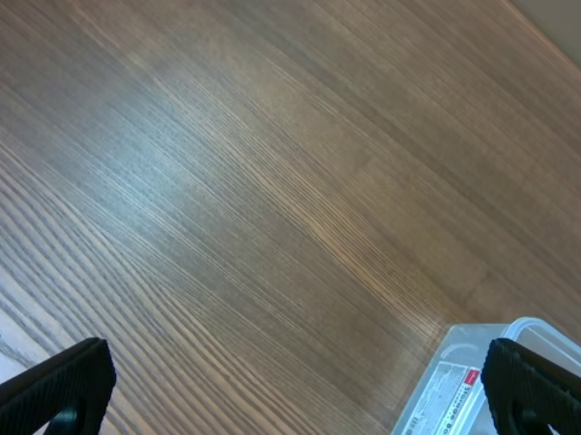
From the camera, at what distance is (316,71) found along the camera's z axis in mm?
397

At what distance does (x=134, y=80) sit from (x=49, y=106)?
2.98 inches

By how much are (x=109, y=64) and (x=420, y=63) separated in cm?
31.3

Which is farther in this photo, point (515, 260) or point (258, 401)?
point (515, 260)

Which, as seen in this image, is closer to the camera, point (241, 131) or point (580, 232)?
point (241, 131)

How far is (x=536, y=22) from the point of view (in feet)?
1.508

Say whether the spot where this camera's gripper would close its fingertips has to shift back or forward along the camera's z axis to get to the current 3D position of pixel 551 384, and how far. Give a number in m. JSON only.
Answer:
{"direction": "back", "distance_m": 0.026}

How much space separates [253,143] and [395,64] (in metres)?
0.179

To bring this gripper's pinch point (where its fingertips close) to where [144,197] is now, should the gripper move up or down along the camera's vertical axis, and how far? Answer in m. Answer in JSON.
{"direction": "up", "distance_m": 0.051}

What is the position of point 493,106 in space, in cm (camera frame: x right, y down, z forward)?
(22.4, -12.2, 42.4)

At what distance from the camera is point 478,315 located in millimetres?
373

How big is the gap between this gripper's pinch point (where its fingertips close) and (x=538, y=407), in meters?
0.051

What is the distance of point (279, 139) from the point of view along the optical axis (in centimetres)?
37.5

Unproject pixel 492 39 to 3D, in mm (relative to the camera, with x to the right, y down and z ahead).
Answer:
(233, -206, 443)

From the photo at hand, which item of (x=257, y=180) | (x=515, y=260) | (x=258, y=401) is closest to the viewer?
(x=258, y=401)

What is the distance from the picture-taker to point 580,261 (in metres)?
0.404

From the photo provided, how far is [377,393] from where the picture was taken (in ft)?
1.125

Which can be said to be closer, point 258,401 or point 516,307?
point 258,401

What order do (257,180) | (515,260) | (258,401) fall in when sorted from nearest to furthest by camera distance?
(258,401)
(257,180)
(515,260)

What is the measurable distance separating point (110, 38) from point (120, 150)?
0.111 meters

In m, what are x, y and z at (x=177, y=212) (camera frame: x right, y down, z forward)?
(-0.098, -0.005, 0.346)

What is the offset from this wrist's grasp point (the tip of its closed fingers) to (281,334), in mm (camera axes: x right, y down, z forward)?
(-10, 67, 245)

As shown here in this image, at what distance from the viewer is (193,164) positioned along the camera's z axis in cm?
35.6

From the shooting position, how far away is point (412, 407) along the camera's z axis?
1.098ft

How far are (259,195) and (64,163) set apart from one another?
0.167 meters

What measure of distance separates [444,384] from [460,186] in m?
0.196

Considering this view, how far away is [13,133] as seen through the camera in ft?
1.104
